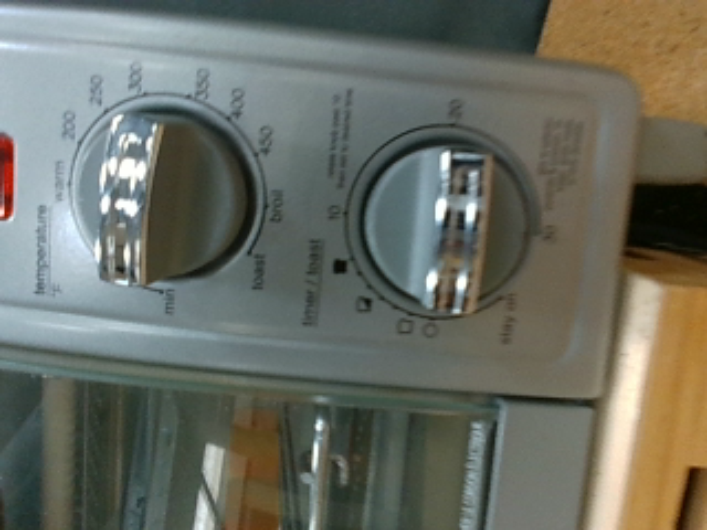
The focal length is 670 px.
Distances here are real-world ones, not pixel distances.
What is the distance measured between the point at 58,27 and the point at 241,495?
12.2cm

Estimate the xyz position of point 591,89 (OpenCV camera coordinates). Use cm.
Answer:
(5.0, -3.9, 15.0)

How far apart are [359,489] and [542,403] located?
51 mm

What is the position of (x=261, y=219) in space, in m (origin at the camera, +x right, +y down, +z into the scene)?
(-0.023, -0.010, 0.150)

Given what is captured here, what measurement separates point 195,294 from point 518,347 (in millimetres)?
75

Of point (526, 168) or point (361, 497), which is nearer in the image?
point (526, 168)

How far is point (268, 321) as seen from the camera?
15.4cm

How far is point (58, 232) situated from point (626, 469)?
142 mm

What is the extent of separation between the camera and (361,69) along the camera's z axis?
145 millimetres

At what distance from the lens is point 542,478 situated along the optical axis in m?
0.166

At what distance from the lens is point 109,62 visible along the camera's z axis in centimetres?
14.6

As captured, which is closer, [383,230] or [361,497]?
[383,230]

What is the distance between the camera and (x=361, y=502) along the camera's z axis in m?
0.173

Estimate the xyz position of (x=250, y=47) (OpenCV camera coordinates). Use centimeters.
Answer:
(-2.4, -4.6, 14.4)

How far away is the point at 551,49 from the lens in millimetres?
378

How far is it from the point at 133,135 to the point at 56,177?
0.033 metres

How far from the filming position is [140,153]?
0.419 ft

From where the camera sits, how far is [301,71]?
0.145m

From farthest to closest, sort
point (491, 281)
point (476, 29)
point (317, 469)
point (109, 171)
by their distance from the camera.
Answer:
point (476, 29)
point (317, 469)
point (491, 281)
point (109, 171)

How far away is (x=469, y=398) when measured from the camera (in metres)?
0.162

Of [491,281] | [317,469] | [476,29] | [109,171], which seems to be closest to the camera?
[109,171]

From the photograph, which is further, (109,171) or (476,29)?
(476,29)

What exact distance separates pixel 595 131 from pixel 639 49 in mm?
168
